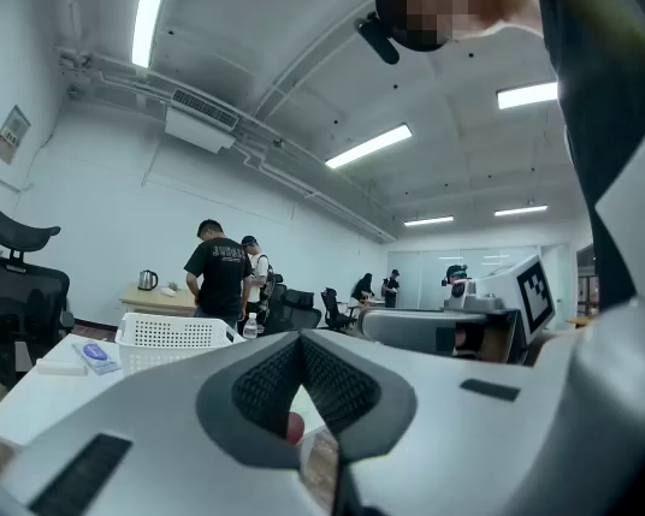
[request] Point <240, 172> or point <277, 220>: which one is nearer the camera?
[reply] point <240, 172>
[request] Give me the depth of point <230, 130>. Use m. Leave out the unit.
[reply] 1.88
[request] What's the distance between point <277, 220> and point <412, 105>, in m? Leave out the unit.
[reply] 3.00
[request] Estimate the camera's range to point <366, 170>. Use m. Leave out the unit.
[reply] 4.03
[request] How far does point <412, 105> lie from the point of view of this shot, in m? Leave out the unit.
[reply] 2.05
